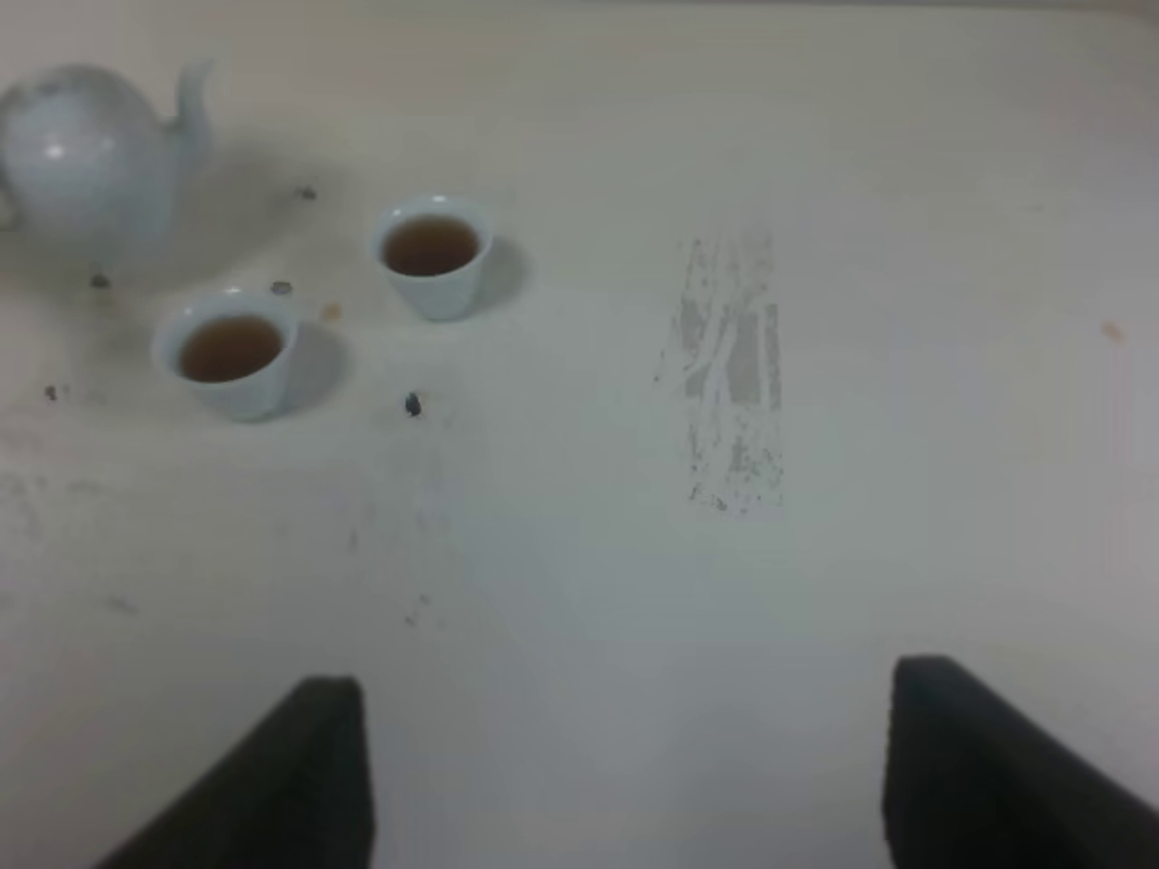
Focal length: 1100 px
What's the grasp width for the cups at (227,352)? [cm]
5.2 centimetres.

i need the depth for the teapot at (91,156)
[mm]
424 millimetres.

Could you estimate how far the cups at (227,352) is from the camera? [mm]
473 millimetres.

